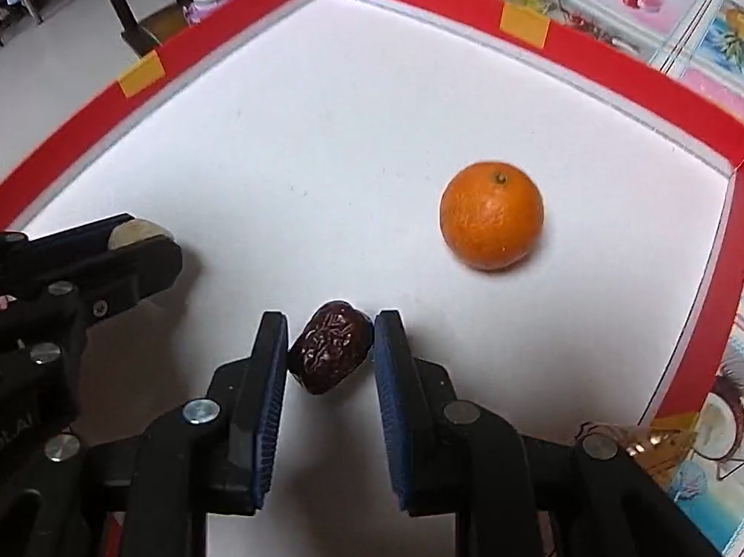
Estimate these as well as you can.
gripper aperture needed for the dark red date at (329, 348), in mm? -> 25 mm, roughly.
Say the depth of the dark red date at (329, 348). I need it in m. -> That's 0.116 m.
